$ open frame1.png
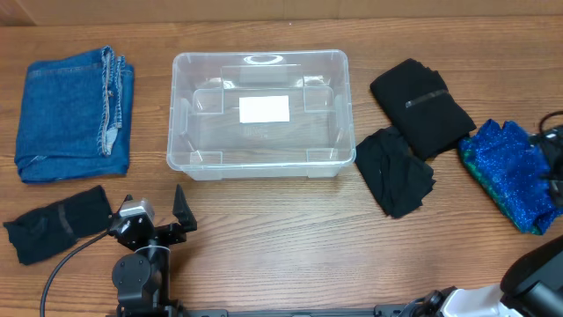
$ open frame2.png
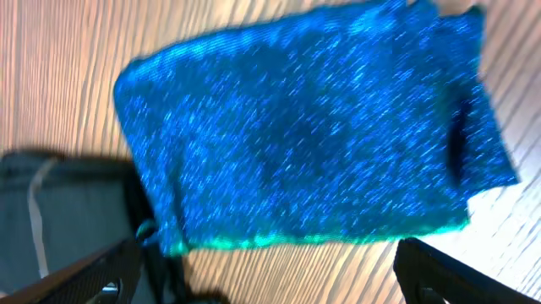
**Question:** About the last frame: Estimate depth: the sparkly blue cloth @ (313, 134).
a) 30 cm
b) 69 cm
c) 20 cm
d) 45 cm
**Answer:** c

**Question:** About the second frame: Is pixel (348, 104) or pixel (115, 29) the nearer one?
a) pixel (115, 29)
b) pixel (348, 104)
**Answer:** b

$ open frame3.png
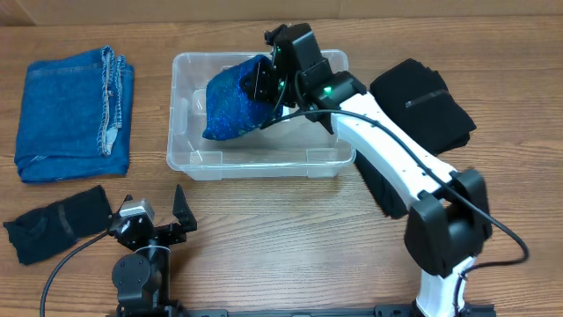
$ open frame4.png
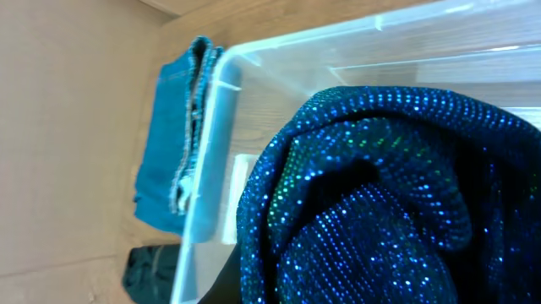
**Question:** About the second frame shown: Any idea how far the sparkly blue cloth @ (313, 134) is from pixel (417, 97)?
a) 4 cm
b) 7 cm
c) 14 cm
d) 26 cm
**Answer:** b

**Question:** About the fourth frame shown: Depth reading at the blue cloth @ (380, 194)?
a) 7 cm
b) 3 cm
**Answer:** a

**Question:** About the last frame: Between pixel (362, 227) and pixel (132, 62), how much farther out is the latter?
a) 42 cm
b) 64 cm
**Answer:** b

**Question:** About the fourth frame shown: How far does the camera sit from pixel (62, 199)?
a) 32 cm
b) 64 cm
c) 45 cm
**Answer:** b

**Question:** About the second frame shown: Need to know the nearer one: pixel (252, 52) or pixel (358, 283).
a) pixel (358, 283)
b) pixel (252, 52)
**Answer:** b

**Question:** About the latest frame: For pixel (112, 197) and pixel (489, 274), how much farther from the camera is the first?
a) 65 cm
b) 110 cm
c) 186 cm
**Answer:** a

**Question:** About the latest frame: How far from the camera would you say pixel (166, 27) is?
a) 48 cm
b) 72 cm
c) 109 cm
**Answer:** b

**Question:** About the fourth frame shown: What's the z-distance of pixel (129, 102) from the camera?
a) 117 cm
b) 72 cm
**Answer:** b

